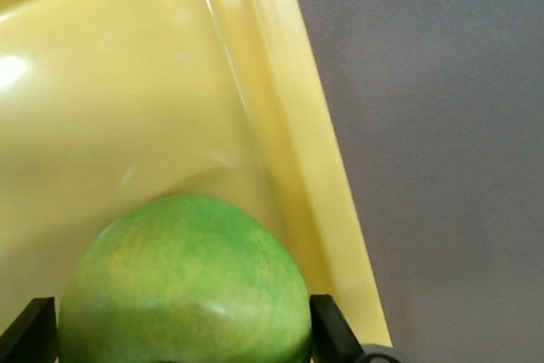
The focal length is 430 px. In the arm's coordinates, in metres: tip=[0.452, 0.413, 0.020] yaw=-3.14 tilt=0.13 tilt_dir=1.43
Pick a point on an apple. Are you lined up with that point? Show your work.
Apple: pixel (185, 307)
Spot straight below the gripper: (183, 304)
Offset right in the picture ≈ 0.004 m
Offset up in the picture ≈ 0.029 m
Picture right, in the arm's axes = (cos(yaw), sin(yaw)) = (cos(-3.14), sin(-3.14)) = (-1.000, -0.002)
Picture up, in the arm's axes = (-sin(yaw), cos(yaw)) = (0.002, -1.000)
Move = offset right · picture right + offset up · picture up = 0.004 · (-1.000, -0.002) + 0.029 · (0.002, -1.000) = (-0.004, -0.029) m
Goal = tip + move = (0.452, 0.413) + (-0.004, -0.029) = (0.448, 0.384) m
Distance to move = √((-0.004)² + (-0.029)²) = 0.029 m
Lined up (within 0.02 m)? 0.029 ≥ 0.02, so no
